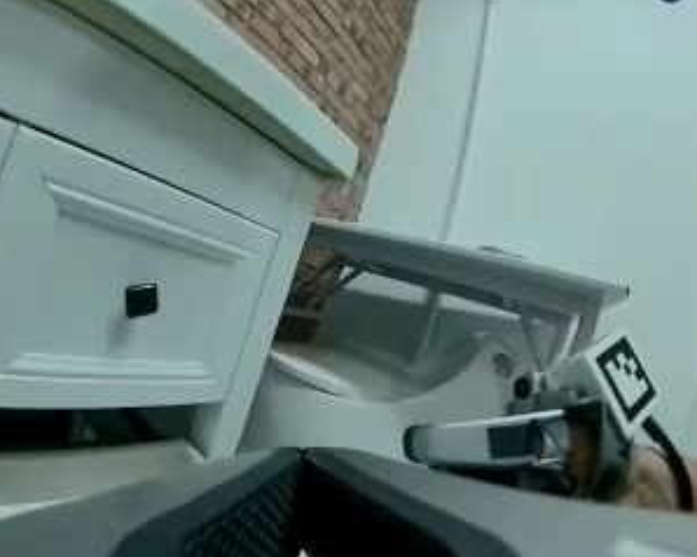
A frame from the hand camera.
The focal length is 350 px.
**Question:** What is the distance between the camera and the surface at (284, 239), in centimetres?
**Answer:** Roughly 42.3 cm

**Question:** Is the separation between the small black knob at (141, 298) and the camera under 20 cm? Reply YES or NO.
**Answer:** NO

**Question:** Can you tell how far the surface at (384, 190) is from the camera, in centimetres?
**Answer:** Roughly 136.2 cm

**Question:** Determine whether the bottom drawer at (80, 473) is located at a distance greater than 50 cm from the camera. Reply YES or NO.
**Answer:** NO

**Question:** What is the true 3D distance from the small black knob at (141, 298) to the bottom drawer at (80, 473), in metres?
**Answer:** Roughly 0.215 m

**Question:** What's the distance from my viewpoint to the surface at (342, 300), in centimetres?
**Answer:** Roughly 133.8 cm

